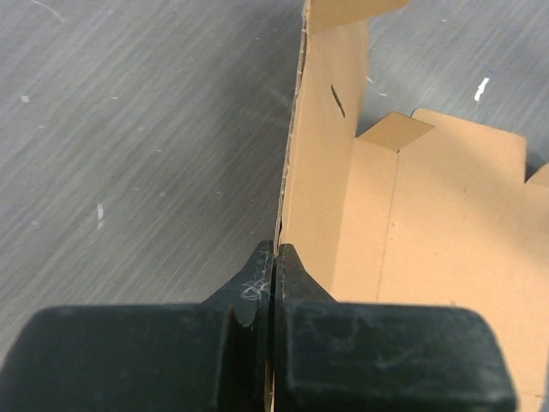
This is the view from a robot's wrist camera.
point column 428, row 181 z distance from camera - 37.8 cm.
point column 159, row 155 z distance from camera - 32.7 cm.
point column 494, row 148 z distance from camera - 39.9 cm.
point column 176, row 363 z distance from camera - 3.1 cm.
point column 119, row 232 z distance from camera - 32.2 cm.
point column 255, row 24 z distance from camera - 34.2 cm.
